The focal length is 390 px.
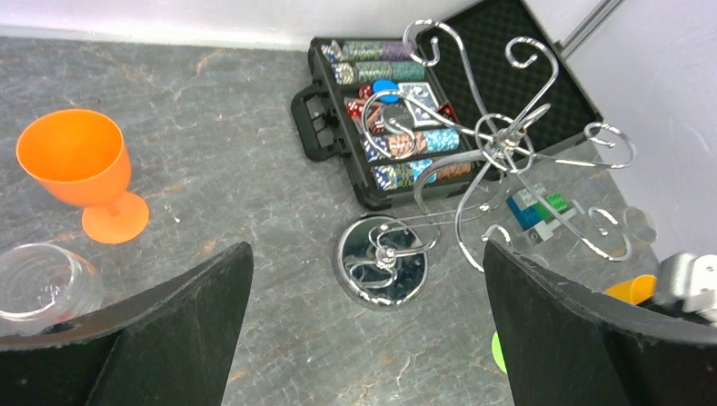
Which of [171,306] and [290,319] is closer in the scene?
[171,306]

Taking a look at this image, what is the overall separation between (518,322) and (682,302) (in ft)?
0.890

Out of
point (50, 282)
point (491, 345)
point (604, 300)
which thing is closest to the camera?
point (604, 300)

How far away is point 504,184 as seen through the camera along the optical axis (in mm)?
736

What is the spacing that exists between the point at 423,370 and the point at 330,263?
0.196 metres

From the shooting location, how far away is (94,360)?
0.065 metres

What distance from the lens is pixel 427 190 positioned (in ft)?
2.032

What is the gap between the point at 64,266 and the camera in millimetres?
334

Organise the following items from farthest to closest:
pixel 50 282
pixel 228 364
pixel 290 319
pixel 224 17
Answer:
pixel 224 17, pixel 290 319, pixel 50 282, pixel 228 364

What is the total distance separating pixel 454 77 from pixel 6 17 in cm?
71.5

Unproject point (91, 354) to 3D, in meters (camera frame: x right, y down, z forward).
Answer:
(-0.043, 0.025, 0.065)

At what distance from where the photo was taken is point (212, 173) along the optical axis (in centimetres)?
58.2

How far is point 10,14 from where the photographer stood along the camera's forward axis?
594mm

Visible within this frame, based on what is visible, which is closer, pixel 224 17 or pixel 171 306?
pixel 171 306

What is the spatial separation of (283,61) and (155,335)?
27.67 inches

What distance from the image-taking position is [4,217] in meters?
0.484

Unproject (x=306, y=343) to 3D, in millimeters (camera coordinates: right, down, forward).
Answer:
(-67, 183, 513)

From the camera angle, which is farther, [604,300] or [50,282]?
[50,282]

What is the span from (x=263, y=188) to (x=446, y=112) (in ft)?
1.125

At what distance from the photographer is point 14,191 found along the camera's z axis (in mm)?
499

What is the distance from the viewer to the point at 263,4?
2.205 ft

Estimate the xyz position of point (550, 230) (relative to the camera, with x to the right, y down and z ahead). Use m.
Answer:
(0.338, 0.048, 0.675)

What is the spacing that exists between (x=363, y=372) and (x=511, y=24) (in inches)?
25.63
